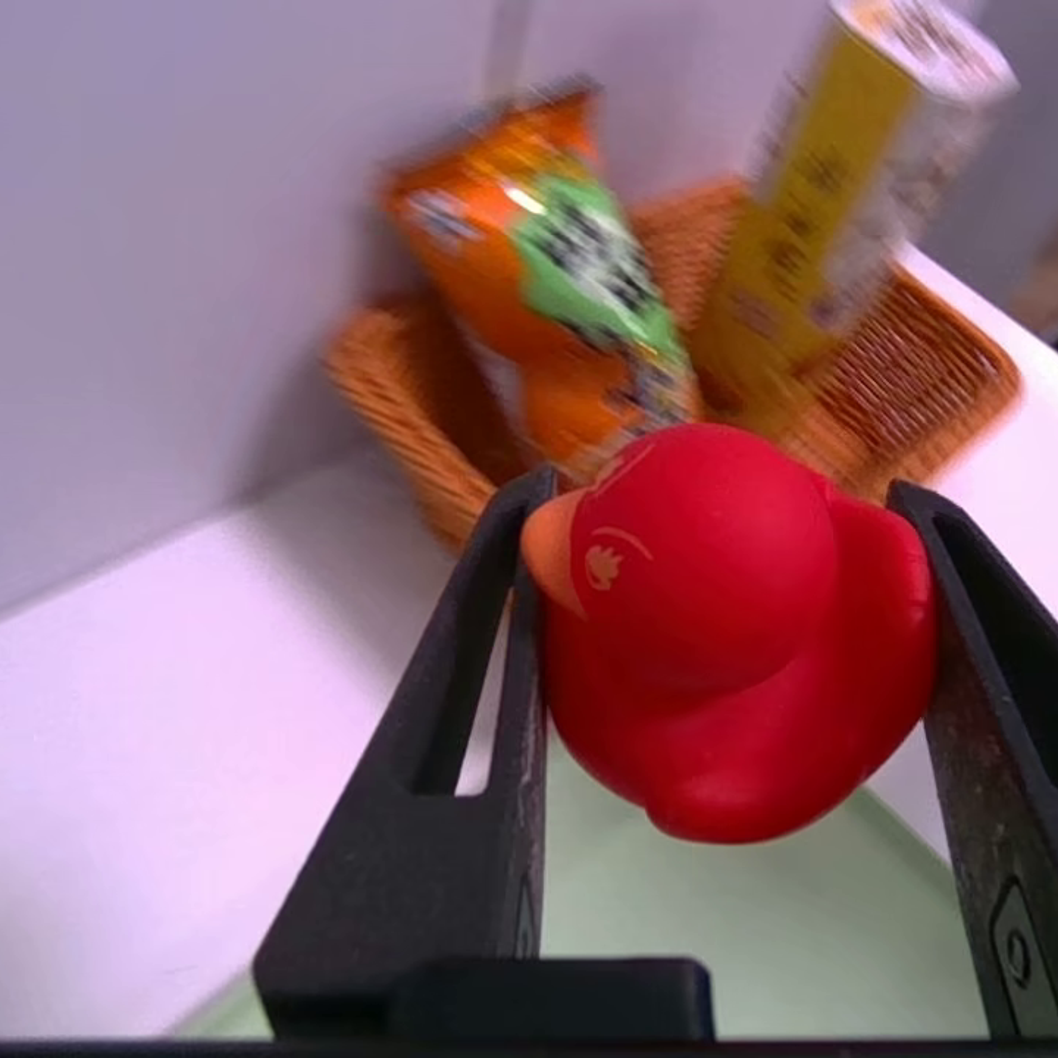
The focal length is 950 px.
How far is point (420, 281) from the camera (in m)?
0.39
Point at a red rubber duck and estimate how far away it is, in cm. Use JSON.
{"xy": [733, 582], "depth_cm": 10.2}
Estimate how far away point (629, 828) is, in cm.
35.5
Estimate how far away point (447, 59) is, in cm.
32.3
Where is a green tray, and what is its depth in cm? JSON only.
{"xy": [817, 923], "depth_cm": 35.1}
